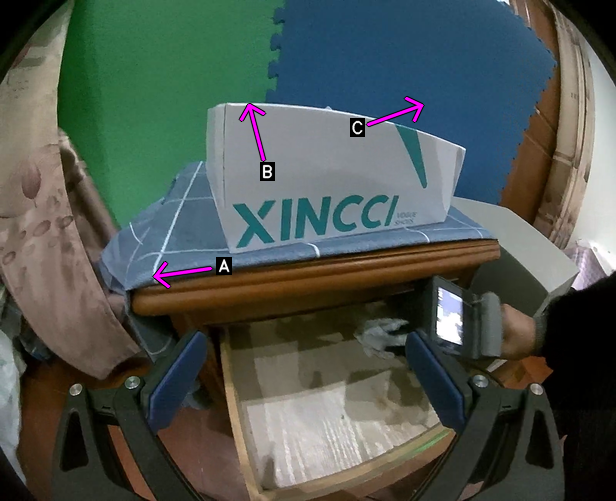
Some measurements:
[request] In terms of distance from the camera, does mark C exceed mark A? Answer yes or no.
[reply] yes
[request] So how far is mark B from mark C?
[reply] 613 mm
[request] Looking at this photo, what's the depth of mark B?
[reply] 123 mm
